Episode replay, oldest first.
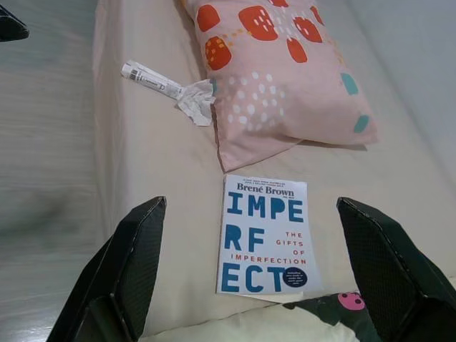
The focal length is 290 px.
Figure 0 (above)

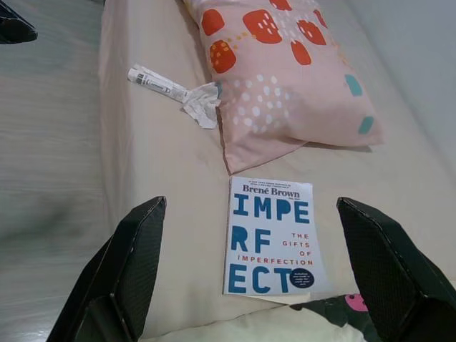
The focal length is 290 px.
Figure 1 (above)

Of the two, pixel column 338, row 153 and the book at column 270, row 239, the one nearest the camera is the book at column 270, row 239.
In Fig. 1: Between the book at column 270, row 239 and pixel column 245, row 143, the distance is 17.8 centimeters.
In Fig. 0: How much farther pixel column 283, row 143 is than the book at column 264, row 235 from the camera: 15.1 centimeters.
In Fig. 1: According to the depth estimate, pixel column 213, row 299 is 41.4 centimeters from the camera.
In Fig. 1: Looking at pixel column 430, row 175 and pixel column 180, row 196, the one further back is pixel column 430, row 175.
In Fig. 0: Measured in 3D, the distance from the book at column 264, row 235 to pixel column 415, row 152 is 61.4 centimeters.
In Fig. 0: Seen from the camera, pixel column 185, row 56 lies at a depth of 64.3 centimeters.
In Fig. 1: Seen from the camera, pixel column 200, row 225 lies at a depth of 46.7 centimeters.
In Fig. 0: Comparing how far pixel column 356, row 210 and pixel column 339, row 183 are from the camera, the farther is pixel column 339, row 183.
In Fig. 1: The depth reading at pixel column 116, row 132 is 55.4 centimeters.
